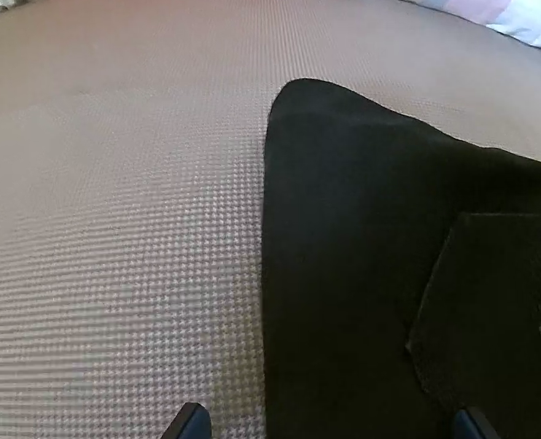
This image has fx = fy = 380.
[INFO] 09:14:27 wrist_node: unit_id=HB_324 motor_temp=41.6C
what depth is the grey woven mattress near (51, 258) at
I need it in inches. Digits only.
6.0

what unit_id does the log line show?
HB_324

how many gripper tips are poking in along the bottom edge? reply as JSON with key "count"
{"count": 2}

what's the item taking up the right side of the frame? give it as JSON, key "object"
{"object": "dark garment with a stitched pocket, likely pants"}

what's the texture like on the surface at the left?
It has a fine woven grid texture with small raised squares.

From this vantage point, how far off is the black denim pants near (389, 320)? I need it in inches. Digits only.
4.7

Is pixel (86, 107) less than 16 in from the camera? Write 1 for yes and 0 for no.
1

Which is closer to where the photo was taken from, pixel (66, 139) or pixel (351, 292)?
pixel (351, 292)

